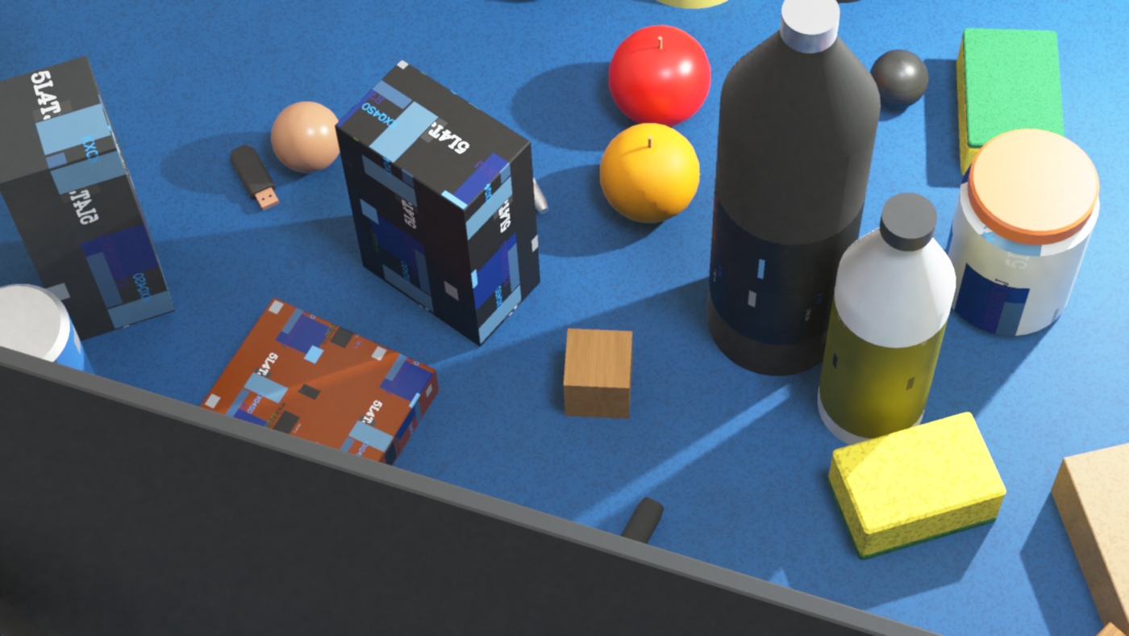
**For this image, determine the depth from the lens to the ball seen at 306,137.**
Seen from the camera, the ball seen at 306,137 lies at a depth of 1.40 metres.

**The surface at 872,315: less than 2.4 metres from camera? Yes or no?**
yes

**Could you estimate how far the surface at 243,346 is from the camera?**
The camera is separated from the surface at 243,346 by 1.33 metres.

